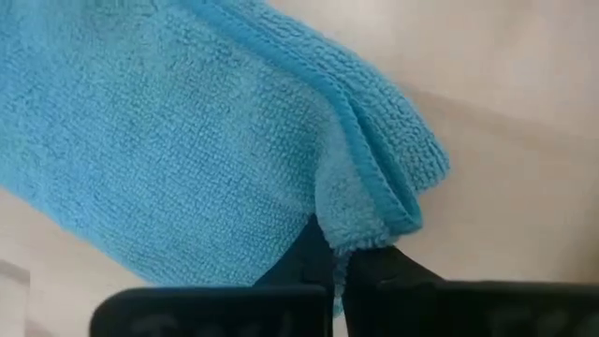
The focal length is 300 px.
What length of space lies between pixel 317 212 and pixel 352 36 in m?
0.060

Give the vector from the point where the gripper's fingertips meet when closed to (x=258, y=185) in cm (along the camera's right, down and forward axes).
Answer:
(-2.6, -1.3, 0.4)

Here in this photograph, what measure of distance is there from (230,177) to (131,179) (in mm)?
43

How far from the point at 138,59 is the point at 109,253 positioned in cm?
8.4

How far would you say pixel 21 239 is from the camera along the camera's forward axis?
142 millimetres

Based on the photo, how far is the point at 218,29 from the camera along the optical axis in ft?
0.341

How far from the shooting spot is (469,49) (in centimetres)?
9.5

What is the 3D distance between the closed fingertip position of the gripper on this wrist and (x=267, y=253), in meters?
0.028

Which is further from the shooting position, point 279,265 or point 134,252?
point 134,252

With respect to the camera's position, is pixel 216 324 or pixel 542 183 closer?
pixel 216 324

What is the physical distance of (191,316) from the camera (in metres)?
0.035

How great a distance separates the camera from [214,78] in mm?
108

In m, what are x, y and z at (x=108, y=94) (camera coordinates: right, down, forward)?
(-0.075, -0.030, 0.118)

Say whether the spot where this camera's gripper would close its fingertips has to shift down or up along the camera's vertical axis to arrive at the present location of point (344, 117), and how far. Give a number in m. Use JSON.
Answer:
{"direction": "up", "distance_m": 0.036}

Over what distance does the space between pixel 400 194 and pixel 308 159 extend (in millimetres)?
33

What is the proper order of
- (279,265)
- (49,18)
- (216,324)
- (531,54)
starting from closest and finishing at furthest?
(216,324) → (279,265) → (531,54) → (49,18)

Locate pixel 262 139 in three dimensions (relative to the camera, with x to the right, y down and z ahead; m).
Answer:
(-0.013, -0.011, 0.109)

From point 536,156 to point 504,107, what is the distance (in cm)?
1.9

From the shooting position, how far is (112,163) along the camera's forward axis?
0.124 m

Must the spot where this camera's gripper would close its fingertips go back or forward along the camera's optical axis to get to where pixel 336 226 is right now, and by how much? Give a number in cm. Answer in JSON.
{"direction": "back", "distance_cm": 1.9}

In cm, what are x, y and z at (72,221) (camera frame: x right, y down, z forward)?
(-10.0, 2.3, 13.2)

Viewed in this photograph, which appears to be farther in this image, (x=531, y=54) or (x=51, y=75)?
(x=51, y=75)

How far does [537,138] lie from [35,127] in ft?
0.624

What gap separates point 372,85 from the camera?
97 millimetres

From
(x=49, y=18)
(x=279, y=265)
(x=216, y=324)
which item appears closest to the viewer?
(x=216, y=324)

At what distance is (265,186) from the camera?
0.113m

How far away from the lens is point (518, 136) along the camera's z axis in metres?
0.097
